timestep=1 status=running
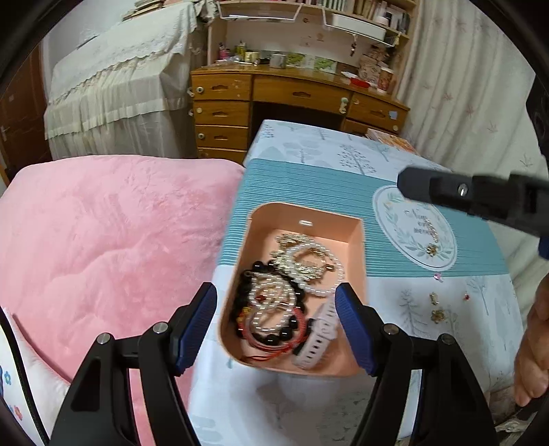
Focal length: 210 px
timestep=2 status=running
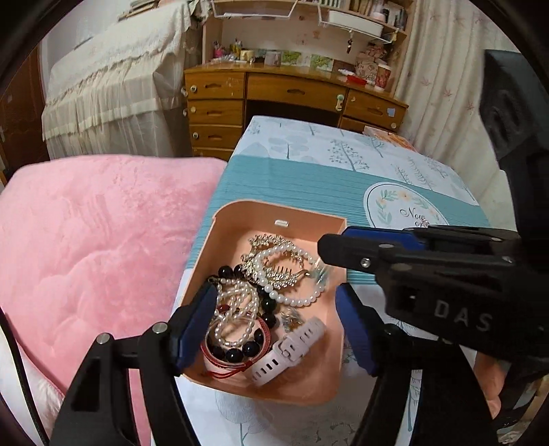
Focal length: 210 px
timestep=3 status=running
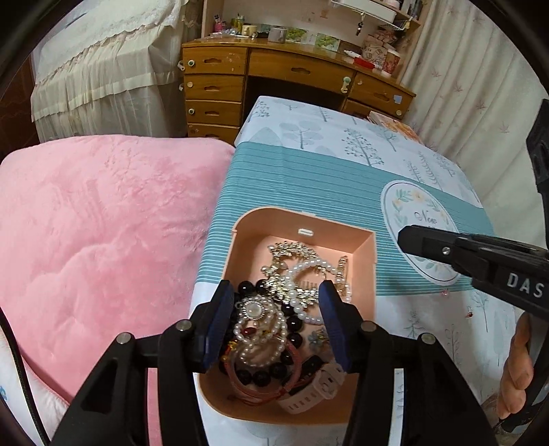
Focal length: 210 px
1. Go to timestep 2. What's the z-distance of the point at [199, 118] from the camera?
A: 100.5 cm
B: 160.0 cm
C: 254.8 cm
A
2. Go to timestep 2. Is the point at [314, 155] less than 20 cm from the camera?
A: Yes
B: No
B
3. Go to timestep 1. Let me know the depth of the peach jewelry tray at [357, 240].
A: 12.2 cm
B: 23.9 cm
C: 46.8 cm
B
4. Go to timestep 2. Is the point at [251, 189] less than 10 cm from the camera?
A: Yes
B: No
B
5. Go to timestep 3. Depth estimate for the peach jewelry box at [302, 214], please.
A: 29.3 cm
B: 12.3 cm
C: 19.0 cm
C
